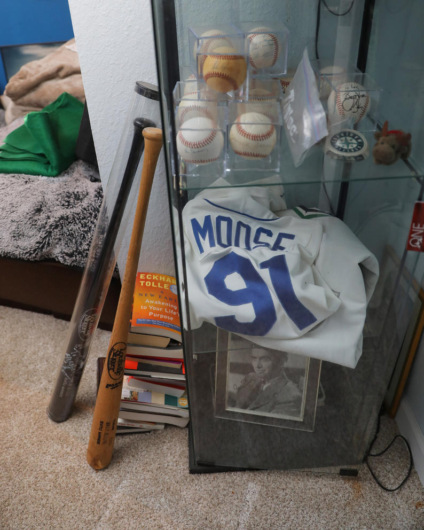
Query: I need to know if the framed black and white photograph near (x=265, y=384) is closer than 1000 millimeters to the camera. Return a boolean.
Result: false
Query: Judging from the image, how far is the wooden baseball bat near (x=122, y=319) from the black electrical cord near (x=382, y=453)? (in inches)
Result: 28.0 inches
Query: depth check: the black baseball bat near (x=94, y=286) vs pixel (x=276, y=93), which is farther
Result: the black baseball bat near (x=94, y=286)
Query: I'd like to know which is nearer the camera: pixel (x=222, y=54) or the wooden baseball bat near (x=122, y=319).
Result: pixel (x=222, y=54)
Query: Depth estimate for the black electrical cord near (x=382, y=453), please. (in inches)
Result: 63.6 inches
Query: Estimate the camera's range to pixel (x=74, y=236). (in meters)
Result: 1.819 meters
